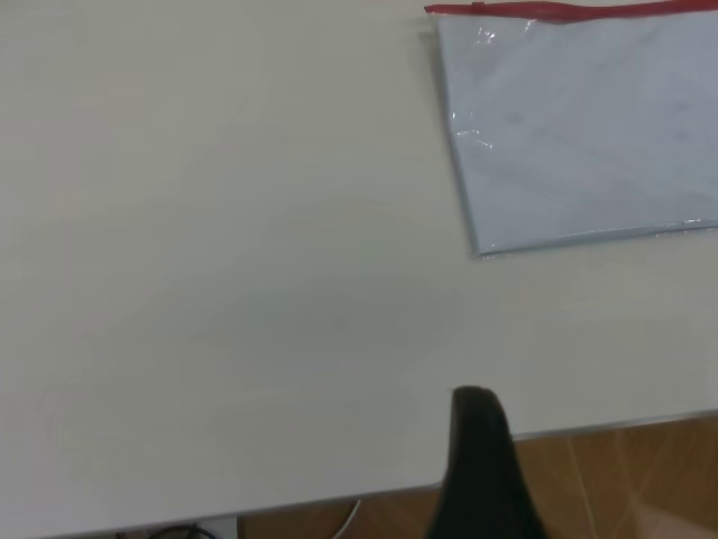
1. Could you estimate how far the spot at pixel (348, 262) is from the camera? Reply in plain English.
51.3 cm from the camera.
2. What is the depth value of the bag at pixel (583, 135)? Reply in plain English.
About 56.0 cm from the camera.
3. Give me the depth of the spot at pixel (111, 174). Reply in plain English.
54.5 cm or so.
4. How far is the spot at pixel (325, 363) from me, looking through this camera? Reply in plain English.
Somewhere near 47.7 cm.
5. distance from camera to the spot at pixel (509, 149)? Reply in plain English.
Approximately 55.5 cm.
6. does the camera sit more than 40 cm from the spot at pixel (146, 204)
Yep.
